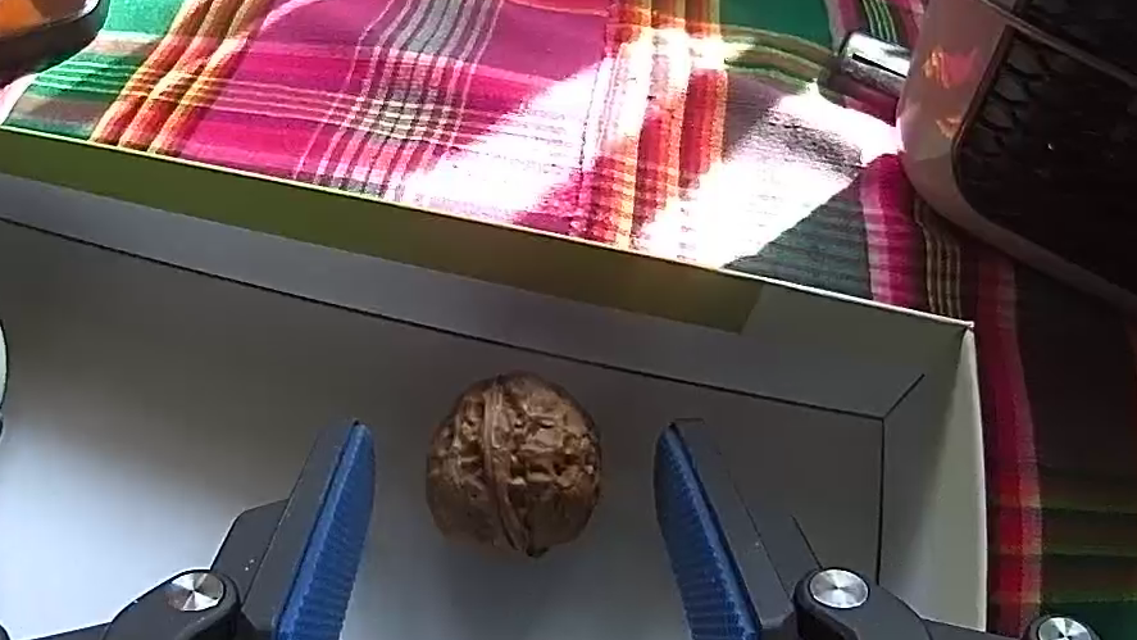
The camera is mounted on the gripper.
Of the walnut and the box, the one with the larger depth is the box.
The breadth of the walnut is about 2.7 centimetres.
